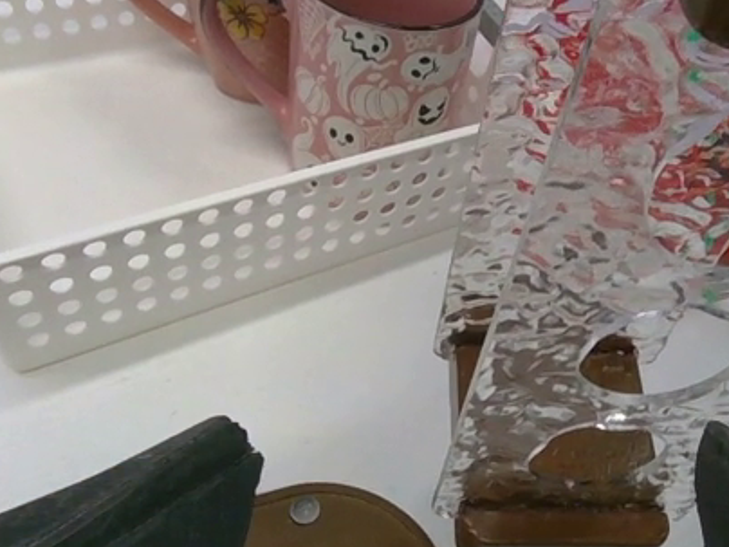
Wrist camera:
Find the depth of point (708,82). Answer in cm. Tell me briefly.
The estimated depth of point (708,82) from the camera is 11 cm.
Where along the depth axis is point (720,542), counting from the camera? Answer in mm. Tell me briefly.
The depth of point (720,542) is 119 mm.
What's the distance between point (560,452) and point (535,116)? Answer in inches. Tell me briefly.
Point (560,452) and point (535,116) sit about 3 in from each other.
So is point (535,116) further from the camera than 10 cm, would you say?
Yes
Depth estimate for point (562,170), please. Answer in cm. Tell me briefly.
The distance between the lens and point (562,170) is 12 cm.
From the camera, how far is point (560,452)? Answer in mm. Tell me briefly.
From the viewpoint of this photo, point (560,452) is 187 mm away.
